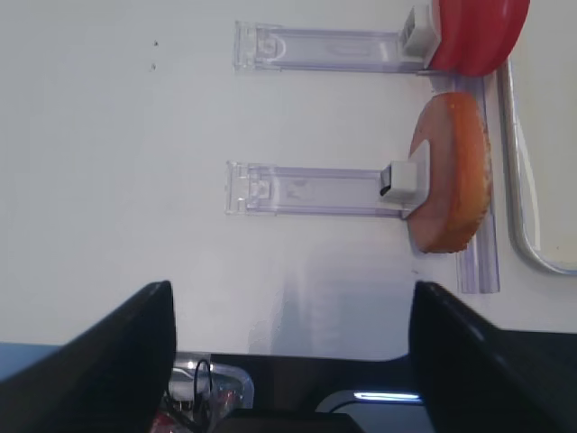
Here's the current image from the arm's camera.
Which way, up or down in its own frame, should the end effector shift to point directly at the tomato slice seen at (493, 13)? Up.
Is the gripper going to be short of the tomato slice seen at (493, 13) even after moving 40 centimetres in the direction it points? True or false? False.
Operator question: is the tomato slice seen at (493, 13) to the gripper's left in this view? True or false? False.
